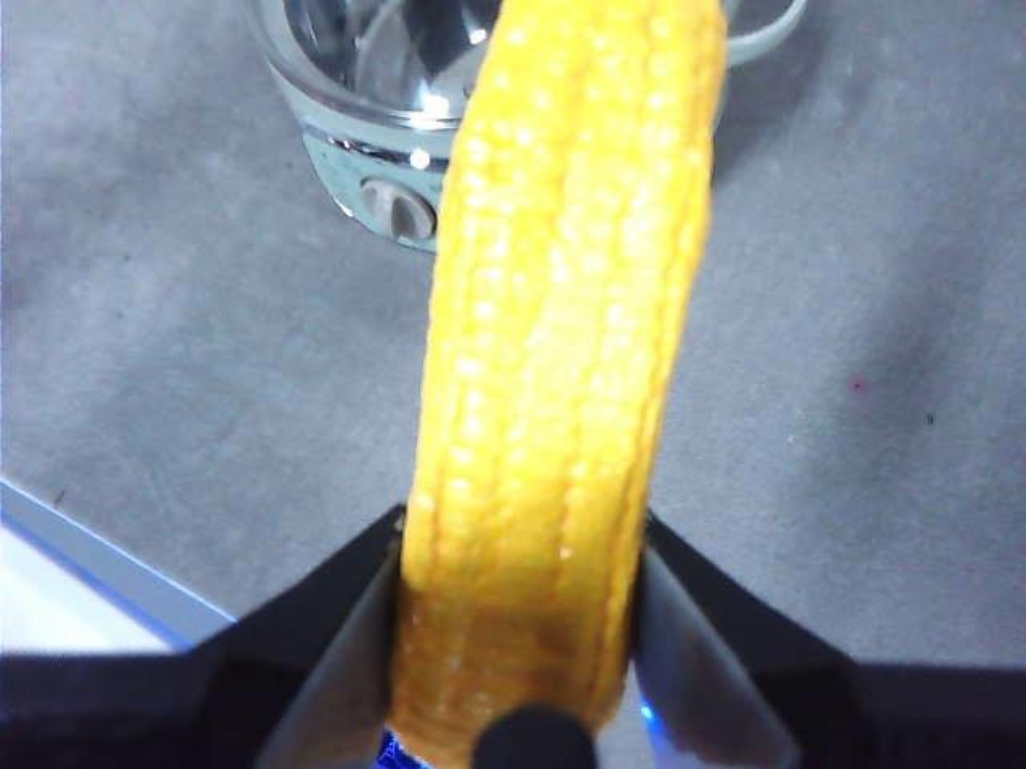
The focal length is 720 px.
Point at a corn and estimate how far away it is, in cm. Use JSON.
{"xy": [553, 369], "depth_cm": 9.7}
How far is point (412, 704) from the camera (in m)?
0.105
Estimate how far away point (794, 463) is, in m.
0.366
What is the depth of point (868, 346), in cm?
38.0
